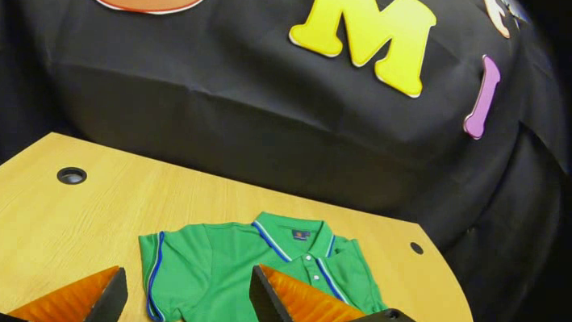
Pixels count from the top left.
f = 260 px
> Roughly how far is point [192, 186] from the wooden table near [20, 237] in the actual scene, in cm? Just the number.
32
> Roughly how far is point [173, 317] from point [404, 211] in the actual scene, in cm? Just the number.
72
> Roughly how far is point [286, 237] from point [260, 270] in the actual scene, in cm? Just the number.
30
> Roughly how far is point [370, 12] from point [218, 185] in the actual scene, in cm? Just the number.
56
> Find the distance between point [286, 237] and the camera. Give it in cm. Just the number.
43
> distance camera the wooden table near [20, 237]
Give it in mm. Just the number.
167
